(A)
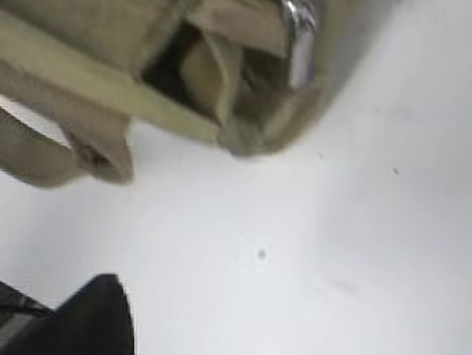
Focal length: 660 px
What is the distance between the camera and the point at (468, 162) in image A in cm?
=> approximately 33.3 centimetres
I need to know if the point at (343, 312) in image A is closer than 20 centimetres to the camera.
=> no
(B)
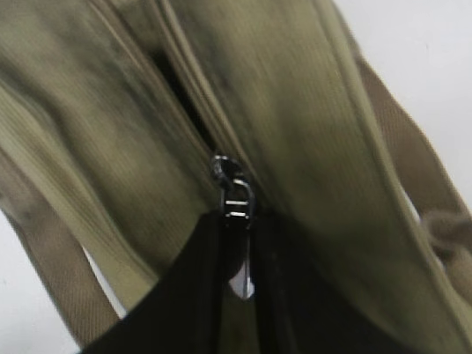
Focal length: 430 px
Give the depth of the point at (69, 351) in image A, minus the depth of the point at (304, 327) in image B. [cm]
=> 2.7 centimetres
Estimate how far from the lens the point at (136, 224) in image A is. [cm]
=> approximately 37.6 centimetres
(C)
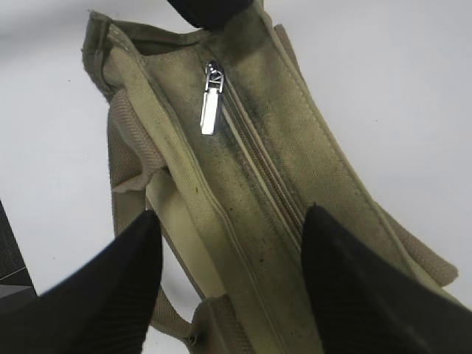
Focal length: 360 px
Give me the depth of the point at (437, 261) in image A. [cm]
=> approximately 33.7 centimetres
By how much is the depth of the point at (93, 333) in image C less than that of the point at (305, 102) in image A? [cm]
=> 24.9 centimetres
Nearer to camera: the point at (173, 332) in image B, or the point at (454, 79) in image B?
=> the point at (173, 332) in image B
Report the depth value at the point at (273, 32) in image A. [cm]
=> approximately 20.0 centimetres
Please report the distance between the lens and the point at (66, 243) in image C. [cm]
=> approximately 34.2 centimetres
